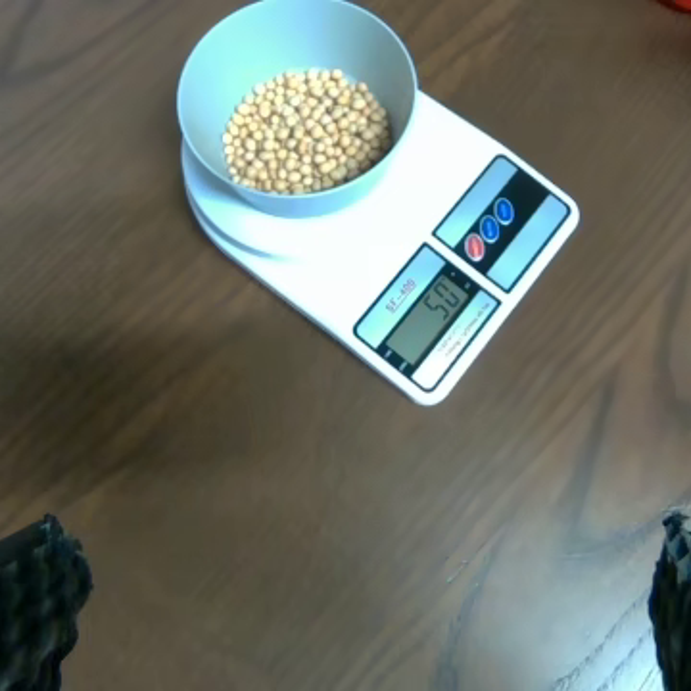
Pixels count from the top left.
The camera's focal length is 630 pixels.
Q1. Which way should the end effector shift to line up with the scale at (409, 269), left or right?
A1. right

Q2. For a student exercise: find the displacement, in the gripper frame, from the fingertips to the bowl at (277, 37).
A2. 0.052 metres left, then 0.075 metres up, then 0.307 metres forward

Q3. Along the line the hand is pointing, how far ahead of the fingertips does the scale lie?
A3. around 0.260 metres

